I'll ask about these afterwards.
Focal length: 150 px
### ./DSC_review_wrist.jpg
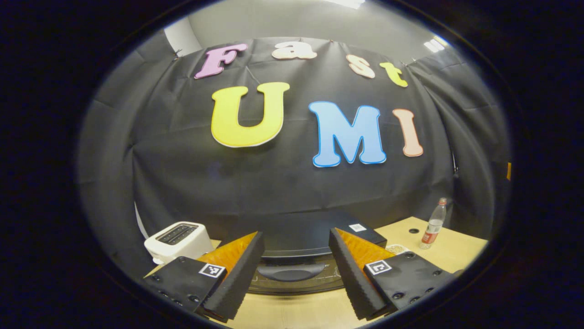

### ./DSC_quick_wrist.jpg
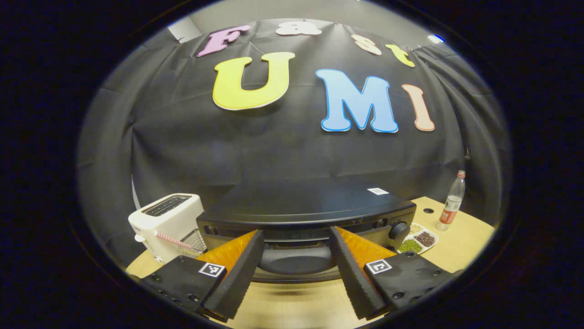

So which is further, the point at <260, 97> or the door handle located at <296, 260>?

The point at <260, 97>

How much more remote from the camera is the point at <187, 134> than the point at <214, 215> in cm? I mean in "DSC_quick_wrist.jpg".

26.9 cm

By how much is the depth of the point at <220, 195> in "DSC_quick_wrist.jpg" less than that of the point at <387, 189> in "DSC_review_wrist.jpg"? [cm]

9.0 cm

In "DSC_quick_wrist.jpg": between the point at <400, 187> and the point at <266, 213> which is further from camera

The point at <400, 187>

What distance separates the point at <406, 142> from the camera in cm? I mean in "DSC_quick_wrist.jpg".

50.6 cm

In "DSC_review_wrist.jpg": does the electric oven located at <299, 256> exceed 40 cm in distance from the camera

Nope

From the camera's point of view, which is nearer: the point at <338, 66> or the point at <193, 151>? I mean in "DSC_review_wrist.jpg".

The point at <193, 151>

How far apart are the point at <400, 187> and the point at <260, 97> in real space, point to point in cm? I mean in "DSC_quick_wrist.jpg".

71.5 cm

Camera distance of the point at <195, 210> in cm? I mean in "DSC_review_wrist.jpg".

50.4 cm

